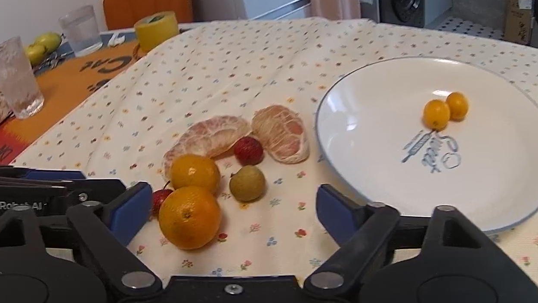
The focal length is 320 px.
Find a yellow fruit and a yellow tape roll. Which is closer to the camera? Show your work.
Yellow fruit: pixel (189, 169), depth ≈ 23.4 cm
Yellow tape roll: pixel (156, 29), depth ≈ 55.5 cm
Compare the depths: 23.4 < 55.5
Closer: yellow fruit
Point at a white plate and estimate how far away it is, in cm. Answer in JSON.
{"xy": [493, 165], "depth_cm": 19.1}
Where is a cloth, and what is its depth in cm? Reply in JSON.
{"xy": [237, 67], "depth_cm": 42.9}
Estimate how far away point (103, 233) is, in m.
0.072
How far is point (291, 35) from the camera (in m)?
0.495
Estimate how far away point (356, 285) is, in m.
0.055
